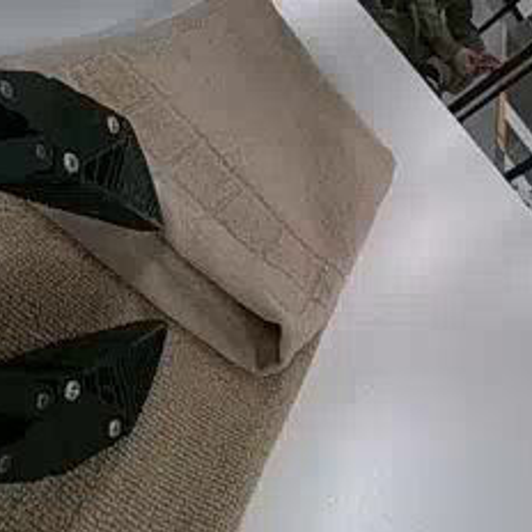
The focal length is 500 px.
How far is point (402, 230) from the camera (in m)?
0.393
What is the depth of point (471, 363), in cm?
37.0
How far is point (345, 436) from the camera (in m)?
0.248
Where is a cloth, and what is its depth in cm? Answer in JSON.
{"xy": [271, 166], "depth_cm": 30.0}
